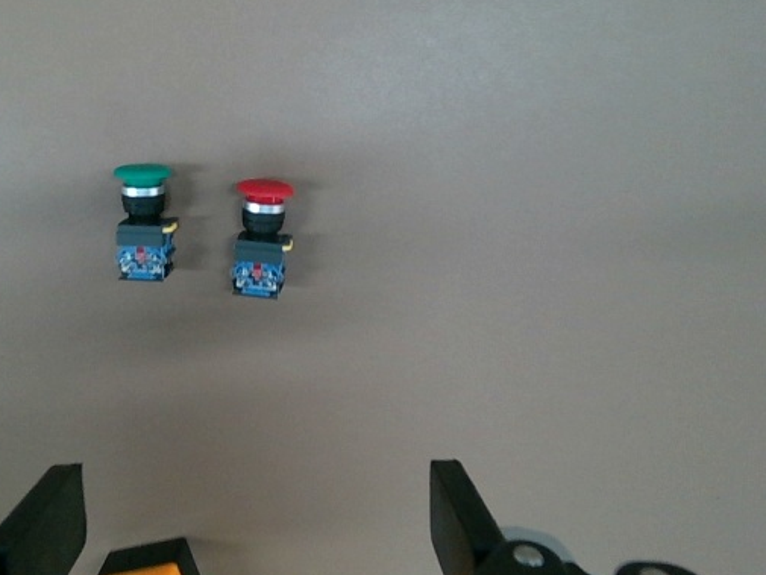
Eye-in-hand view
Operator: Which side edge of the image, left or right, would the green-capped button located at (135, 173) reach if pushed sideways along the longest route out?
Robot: Right
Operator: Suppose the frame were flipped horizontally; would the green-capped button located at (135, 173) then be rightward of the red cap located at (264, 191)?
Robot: Yes
